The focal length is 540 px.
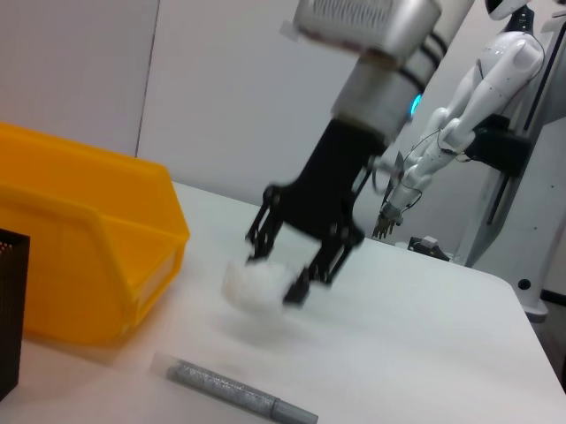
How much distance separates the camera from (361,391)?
447 millimetres

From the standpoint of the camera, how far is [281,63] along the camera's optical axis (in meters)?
0.81

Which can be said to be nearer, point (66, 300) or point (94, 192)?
point (66, 300)

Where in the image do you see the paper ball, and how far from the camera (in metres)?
(251, 284), 0.444 metres

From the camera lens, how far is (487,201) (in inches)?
79.19

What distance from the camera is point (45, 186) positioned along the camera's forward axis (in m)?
0.51

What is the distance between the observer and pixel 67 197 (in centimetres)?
50.7

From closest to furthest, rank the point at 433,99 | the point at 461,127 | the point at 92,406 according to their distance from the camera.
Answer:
the point at 92,406 < the point at 461,127 < the point at 433,99

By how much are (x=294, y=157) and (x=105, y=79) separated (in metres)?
0.30

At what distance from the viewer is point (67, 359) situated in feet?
1.32

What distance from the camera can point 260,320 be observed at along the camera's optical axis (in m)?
0.52

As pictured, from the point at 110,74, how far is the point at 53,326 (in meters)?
0.46

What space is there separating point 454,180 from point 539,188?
67.5 cm

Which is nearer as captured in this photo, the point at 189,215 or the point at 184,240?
the point at 184,240

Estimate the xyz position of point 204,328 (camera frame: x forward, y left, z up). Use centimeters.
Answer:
(48.3, 6.5, -10.2)

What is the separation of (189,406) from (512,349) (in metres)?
0.37

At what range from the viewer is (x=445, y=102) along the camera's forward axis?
8.123ft

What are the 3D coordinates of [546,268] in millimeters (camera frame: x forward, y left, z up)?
(2001, -989, -199)
